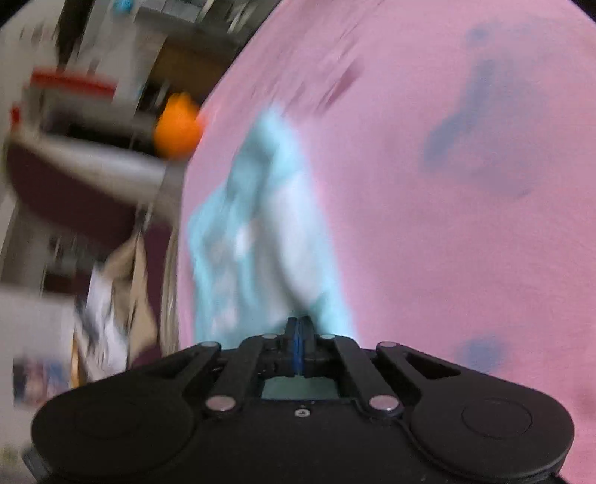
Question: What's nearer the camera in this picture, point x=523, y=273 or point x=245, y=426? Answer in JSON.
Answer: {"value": "point x=245, y=426"}

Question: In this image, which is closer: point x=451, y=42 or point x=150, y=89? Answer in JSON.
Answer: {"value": "point x=451, y=42"}

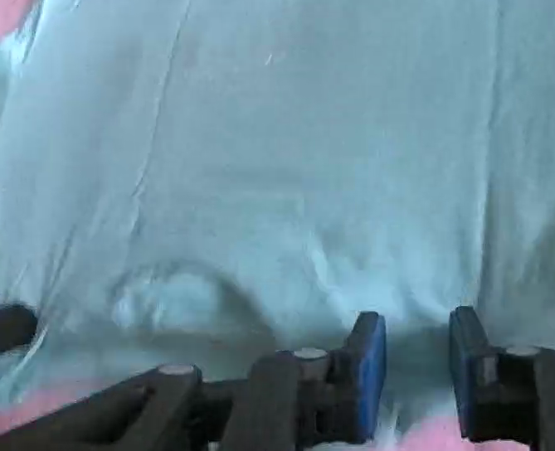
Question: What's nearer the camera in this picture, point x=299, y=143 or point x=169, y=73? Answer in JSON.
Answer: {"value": "point x=299, y=143"}

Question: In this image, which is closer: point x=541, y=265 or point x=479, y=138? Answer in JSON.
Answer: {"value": "point x=541, y=265"}

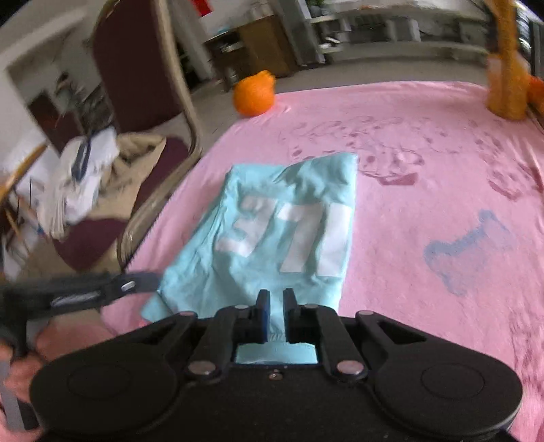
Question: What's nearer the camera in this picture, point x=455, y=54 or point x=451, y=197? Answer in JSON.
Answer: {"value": "point x=451, y=197"}

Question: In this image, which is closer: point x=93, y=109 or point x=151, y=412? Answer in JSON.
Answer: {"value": "point x=151, y=412"}

